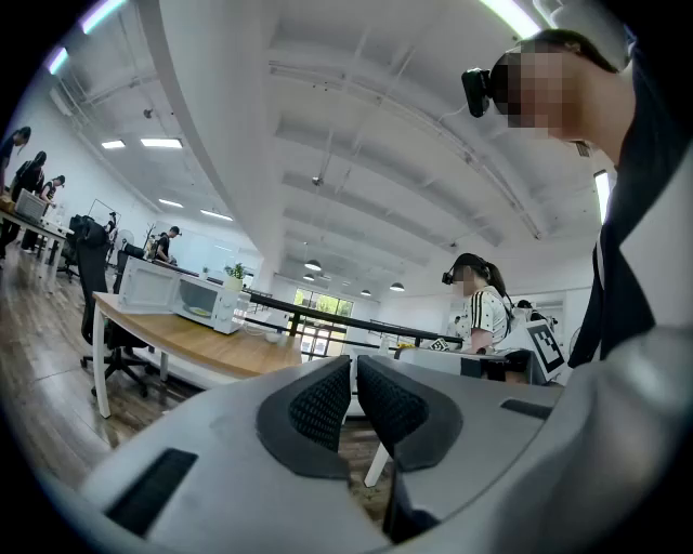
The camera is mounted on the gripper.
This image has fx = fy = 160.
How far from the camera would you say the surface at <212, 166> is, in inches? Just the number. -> 50.6
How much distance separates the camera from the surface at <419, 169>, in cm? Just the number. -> 247.1
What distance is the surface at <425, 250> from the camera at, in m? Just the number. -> 5.076
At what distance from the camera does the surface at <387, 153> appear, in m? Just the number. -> 2.333
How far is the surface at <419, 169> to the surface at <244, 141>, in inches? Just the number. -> 109.5
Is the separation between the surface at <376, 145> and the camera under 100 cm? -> no
